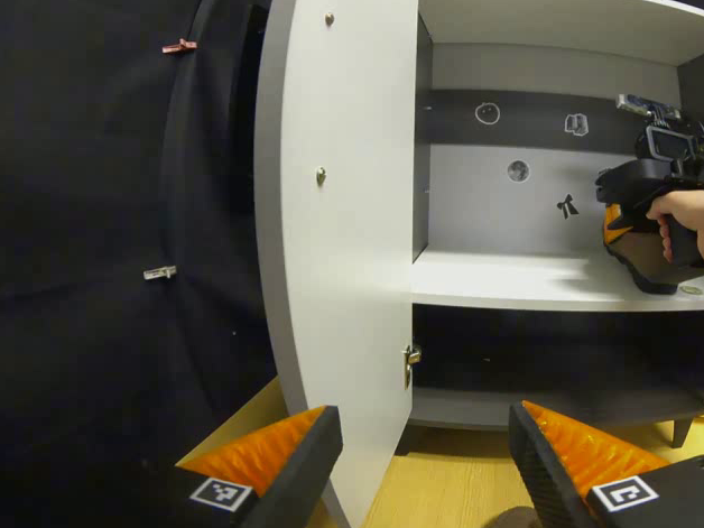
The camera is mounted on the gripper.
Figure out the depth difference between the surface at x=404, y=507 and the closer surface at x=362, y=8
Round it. about 0.20 meters
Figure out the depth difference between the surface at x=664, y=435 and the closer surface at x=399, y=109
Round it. about 0.07 meters
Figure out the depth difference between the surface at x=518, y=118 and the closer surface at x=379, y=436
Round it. about 0.21 meters
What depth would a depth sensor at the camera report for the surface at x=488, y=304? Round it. about 0.37 meters
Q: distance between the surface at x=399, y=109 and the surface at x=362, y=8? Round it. about 0.13 meters
